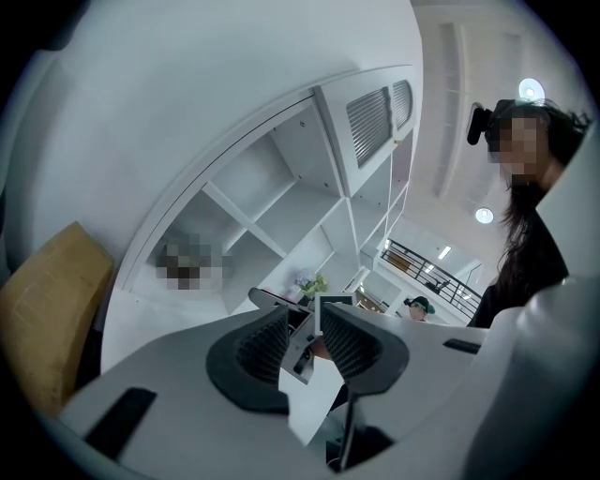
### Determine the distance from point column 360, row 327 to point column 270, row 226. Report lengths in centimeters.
44.3 cm

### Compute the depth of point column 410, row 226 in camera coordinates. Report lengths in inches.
193.0 in

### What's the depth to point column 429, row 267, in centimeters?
337.9 cm

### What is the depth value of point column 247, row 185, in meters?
0.451 m

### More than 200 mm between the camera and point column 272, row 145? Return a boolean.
True

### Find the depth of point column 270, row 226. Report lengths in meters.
0.476 m

